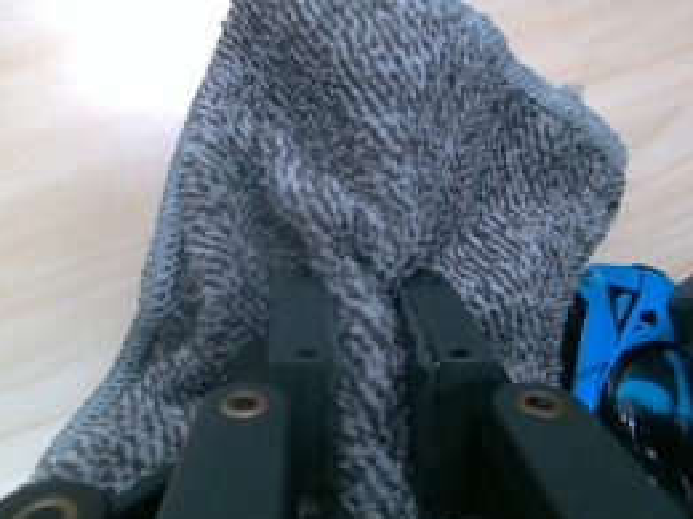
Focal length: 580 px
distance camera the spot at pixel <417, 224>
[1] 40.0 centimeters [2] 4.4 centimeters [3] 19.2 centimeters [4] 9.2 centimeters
4
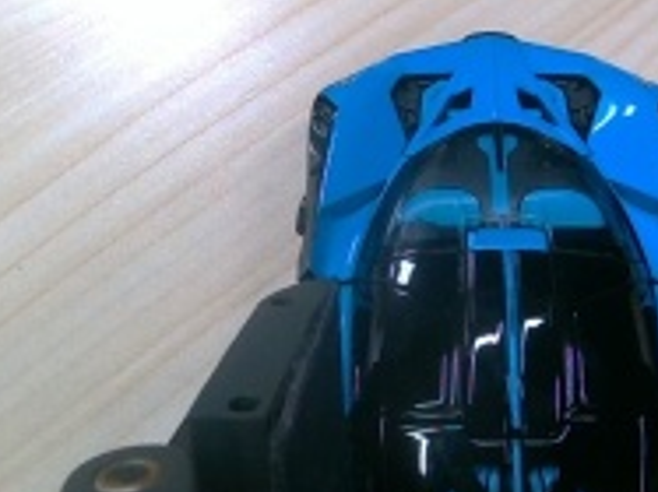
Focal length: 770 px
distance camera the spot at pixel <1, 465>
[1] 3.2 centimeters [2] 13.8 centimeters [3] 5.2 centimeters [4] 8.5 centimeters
2
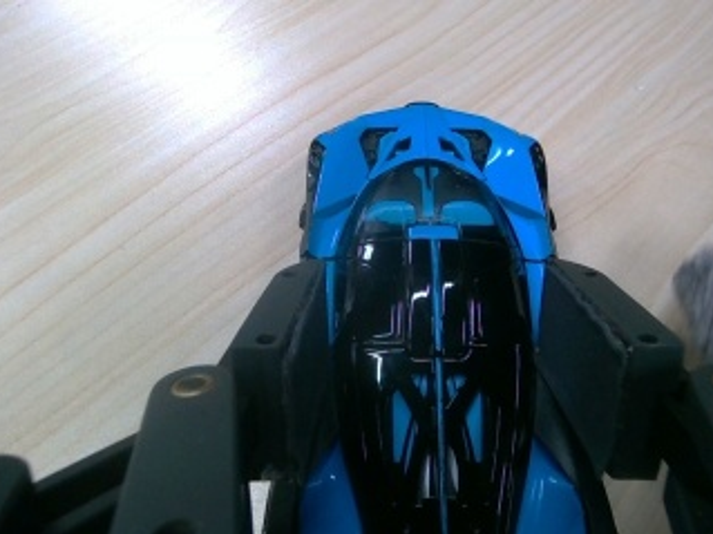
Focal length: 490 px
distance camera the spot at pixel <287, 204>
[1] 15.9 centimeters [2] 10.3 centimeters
1
